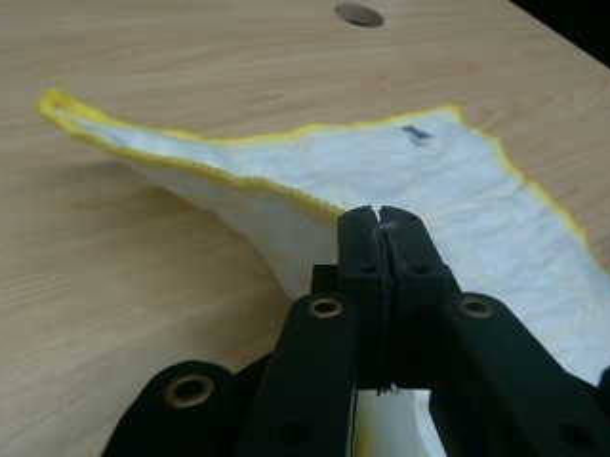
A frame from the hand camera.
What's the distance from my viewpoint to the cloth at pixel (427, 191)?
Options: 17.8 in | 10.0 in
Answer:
10.0 in
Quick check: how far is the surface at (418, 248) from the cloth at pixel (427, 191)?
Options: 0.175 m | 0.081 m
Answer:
0.175 m
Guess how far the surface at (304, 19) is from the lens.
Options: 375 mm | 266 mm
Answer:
375 mm
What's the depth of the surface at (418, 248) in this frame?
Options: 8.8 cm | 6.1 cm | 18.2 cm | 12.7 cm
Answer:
8.8 cm
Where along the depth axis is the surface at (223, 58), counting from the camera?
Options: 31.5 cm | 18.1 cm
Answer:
31.5 cm
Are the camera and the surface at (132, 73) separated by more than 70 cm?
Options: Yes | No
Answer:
No
